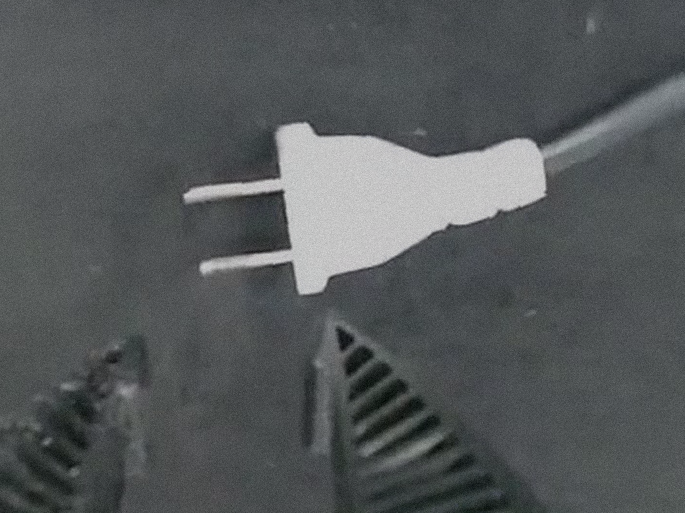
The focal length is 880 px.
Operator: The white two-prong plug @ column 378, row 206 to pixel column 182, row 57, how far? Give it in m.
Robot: Approximately 0.039 metres.
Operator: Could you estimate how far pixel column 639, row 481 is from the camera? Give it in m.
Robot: Depth: 0.180 metres.
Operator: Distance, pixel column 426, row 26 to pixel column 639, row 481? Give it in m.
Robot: Best guess: 0.102 metres.
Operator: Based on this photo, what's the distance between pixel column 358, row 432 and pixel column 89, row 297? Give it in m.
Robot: 0.057 metres or so.
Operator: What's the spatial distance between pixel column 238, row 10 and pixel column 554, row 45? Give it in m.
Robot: Somewhere around 0.047 metres.
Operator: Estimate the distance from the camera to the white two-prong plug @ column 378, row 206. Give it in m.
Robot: Somewhere near 0.141 metres.
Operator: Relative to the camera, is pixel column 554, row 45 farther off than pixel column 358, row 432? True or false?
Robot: True
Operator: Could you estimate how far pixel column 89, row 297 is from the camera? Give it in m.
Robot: Roughly 0.140 metres from the viewpoint.
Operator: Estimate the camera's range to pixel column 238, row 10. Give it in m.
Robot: I'd say 0.124 metres.
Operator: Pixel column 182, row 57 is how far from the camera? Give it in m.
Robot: Maybe 0.125 metres.
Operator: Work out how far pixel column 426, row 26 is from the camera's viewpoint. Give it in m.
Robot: Approximately 0.130 metres.
